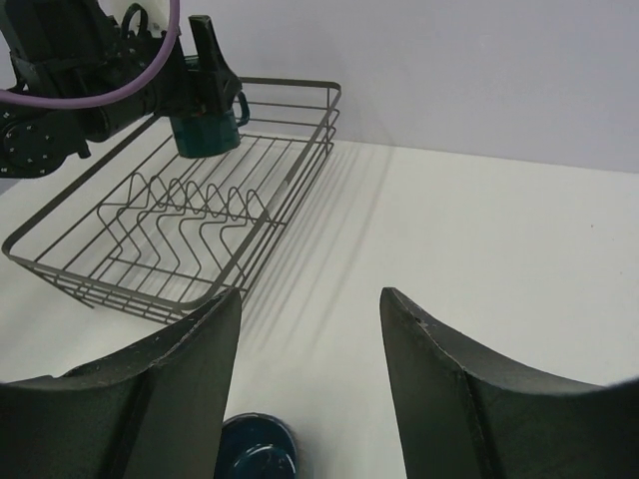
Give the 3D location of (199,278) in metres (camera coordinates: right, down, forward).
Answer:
(-0.142, 0.043, 0.461)

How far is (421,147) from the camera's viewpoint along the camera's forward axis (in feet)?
2.041

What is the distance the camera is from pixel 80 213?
1.969 ft

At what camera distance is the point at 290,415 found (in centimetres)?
35.6

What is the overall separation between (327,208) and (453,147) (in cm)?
22.6

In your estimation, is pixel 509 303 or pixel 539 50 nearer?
pixel 509 303

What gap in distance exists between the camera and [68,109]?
305 mm

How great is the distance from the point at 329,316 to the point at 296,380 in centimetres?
7.8

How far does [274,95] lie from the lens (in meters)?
0.651

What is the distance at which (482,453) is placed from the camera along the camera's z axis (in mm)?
62

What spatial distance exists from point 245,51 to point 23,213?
43.8 cm

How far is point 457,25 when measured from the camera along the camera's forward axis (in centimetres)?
48.5

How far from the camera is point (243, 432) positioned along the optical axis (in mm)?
318

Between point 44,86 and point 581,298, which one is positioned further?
point 581,298

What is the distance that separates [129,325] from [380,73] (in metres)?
0.472

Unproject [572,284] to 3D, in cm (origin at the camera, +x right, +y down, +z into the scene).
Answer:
(27.3, 4.6, 41.8)

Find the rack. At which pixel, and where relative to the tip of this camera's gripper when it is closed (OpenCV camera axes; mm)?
(301, 86), offset (-25, -260, 449)

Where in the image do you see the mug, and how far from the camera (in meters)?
(205,129), 0.470 meters

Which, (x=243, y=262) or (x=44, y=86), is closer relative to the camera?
(x=44, y=86)
